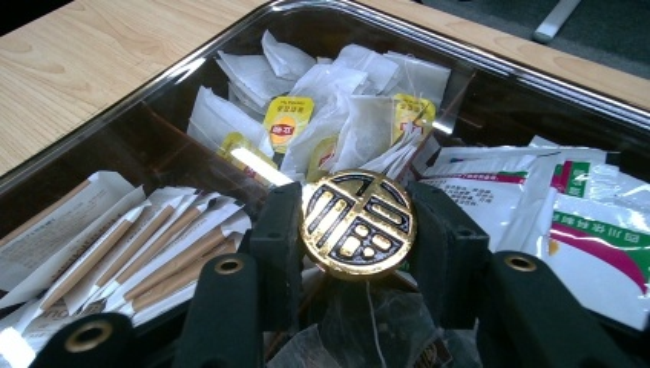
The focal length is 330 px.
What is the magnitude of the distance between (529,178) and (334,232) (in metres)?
0.10

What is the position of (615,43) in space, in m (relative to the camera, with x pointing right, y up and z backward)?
(1.122, 0.540, -1.277)

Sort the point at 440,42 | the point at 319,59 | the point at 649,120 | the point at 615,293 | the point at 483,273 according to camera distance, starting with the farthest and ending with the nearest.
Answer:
the point at 319,59
the point at 440,42
the point at 649,120
the point at 615,293
the point at 483,273

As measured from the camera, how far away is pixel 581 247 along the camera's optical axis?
0.428 feet

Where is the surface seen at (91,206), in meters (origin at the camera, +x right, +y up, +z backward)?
(-0.104, -0.010, -0.147)

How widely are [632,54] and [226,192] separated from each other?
5.539ft

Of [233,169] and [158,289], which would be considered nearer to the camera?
[158,289]

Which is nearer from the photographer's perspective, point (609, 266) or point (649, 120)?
point (609, 266)

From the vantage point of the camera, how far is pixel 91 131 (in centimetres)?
15.0

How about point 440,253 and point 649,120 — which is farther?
point 649,120

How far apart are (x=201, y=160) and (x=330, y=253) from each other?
0.10m

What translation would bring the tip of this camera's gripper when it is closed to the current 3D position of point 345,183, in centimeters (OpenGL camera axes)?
(-0.3, 0.7, 1.9)

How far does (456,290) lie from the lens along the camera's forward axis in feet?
0.23

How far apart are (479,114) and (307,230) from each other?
0.15m

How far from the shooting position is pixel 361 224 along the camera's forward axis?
86mm

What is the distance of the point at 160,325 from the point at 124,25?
13.04 inches

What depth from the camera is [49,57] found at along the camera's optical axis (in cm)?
27.8

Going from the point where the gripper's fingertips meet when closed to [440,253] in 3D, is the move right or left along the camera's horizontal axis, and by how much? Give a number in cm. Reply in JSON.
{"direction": "right", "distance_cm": 1.7}

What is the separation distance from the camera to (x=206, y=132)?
174 mm

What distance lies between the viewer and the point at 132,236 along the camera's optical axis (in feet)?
0.48

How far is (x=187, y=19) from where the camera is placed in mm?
304

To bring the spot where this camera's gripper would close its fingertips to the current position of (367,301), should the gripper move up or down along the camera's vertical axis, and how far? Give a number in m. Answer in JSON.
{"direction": "down", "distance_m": 0.033}

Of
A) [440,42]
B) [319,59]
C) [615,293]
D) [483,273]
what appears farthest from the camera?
[319,59]

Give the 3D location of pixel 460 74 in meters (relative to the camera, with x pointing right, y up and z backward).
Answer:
(0.074, 0.059, -0.180)

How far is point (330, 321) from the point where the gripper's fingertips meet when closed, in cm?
4.1

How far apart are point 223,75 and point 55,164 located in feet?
0.30

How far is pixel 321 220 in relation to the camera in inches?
3.43
